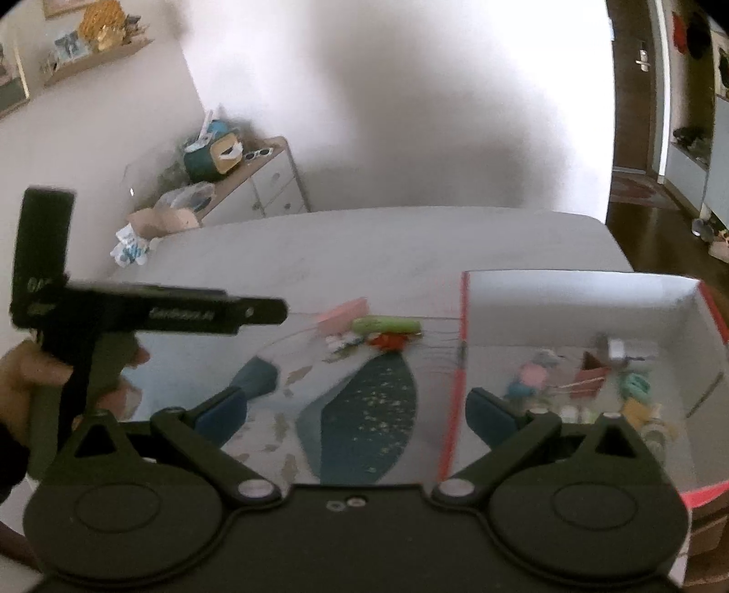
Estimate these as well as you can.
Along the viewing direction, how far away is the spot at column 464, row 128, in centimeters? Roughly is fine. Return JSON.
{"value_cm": 90}

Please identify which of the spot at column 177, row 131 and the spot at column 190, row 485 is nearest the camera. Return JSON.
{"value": "spot at column 190, row 485"}

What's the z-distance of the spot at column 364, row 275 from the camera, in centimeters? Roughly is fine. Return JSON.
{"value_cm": 48}

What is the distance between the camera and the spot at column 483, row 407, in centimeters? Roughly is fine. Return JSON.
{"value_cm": 11}

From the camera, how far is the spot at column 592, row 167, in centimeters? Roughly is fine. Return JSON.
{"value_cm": 82}

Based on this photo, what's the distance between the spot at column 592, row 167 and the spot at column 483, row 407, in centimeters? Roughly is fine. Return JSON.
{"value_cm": 109}

